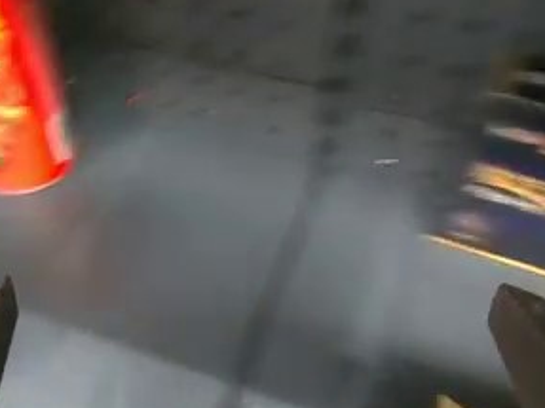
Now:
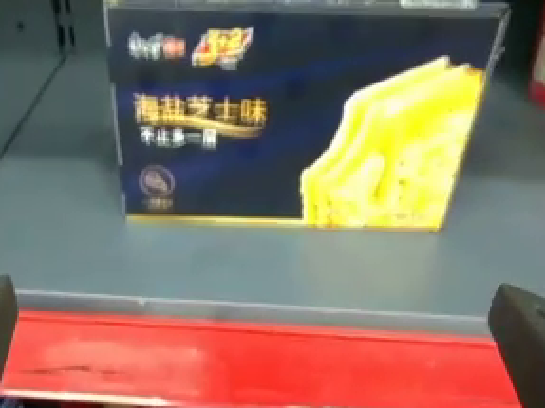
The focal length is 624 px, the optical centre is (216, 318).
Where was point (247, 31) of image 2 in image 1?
out of view
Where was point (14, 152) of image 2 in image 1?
[244, 376]
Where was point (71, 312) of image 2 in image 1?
out of view
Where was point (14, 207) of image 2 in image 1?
out of view
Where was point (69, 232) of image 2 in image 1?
out of view
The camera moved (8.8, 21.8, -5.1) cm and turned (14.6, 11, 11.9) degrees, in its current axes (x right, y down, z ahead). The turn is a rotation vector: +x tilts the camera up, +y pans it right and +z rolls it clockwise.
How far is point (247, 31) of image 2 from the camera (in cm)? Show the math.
In image 1: out of view, so can't triangulate
Depth by eye ≈ 26.2 cm
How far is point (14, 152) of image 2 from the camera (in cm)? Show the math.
In image 1: (244, 376)
Lens distortion: small
Corrected for the turn = (244, 376) rotated by (-14.6, -11, -11.9) degrees = (151, 550)
Shift in y = 550 − 152 = 398 px
Pixels from centre = 550 − 318 = 232 px
Depth = (focal length × move down − pixels from centre × move ahead) / shift = (624 × 21.8 − 232 × (-5.1)) / 398 = (13603.2 − (-1183.2)) / 398 = 14786.4 / 398 = 37.2 cm
